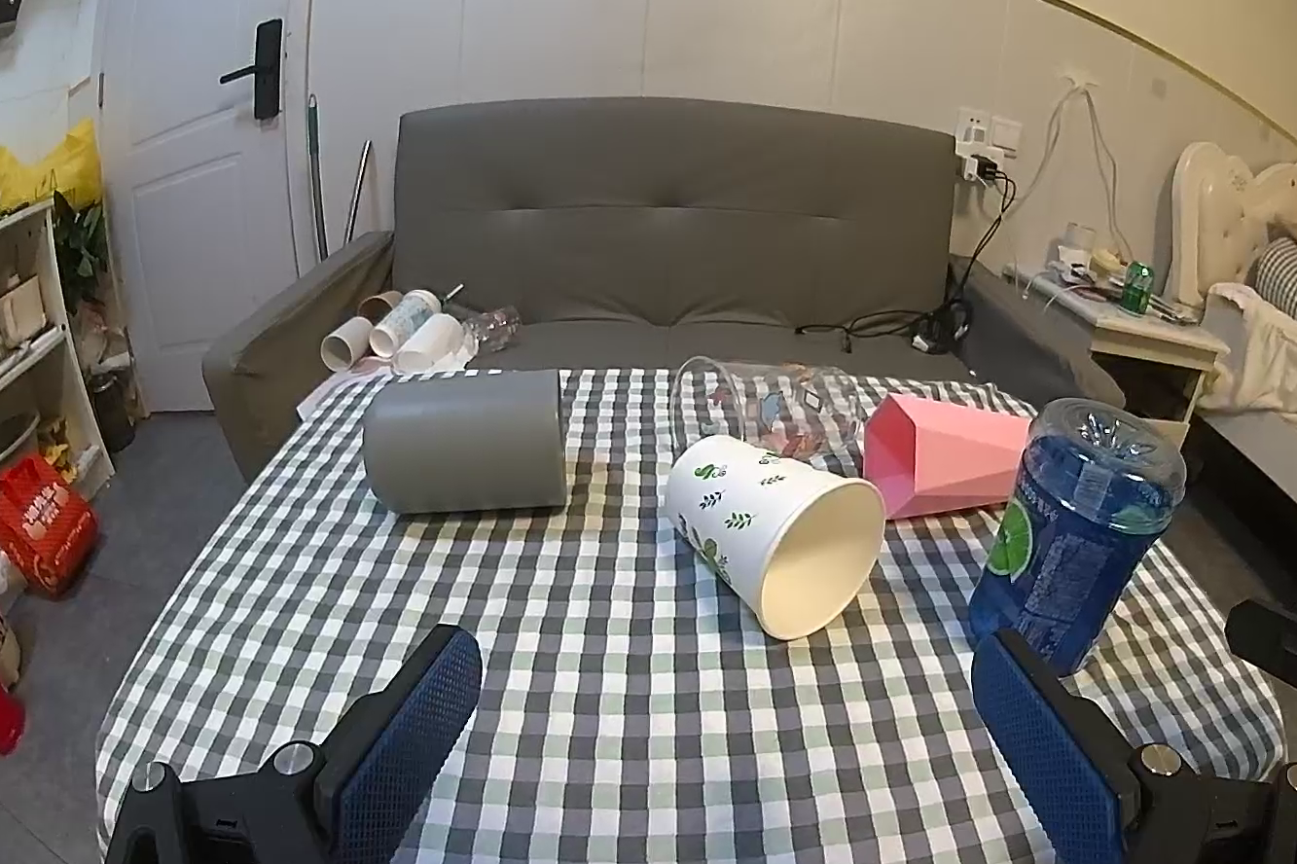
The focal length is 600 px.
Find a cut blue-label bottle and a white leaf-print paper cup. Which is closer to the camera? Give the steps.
Cut blue-label bottle: pixel (1100, 483), depth ≈ 18.3 cm
White leaf-print paper cup: pixel (804, 549), depth ≈ 26.2 cm
Comparison: 18.3 < 26.2
Closer: cut blue-label bottle
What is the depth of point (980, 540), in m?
0.31
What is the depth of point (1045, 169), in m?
1.17
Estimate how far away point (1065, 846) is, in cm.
6.3
